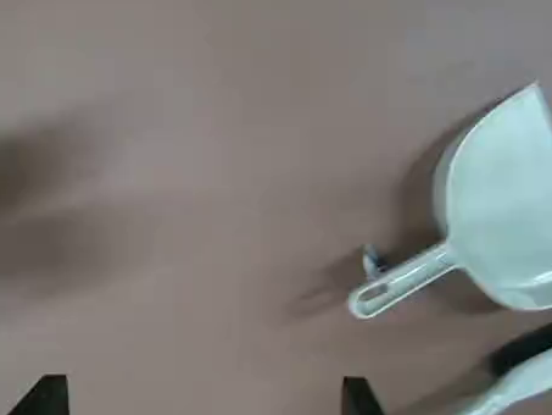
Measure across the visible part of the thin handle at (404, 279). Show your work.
Real size ≈ 12.1 cm
Edge pixels: (350, 311), (448, 254)
Apparent size = √((448 − 350)² + (311 − 254)²) = 113 px
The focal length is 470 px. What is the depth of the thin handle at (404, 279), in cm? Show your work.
Distance = focal length × real size ÷ apparent size = 470 × 12.1 ÷ 113 = 50.3 cm
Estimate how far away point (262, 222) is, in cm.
54.9
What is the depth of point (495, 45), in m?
0.516
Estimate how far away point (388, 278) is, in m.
0.481
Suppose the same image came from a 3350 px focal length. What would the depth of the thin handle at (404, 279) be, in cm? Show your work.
Distance = focal length × real size ÷ apparent size = 3350 × 12.1 ÷ 113 = 358.7 cm
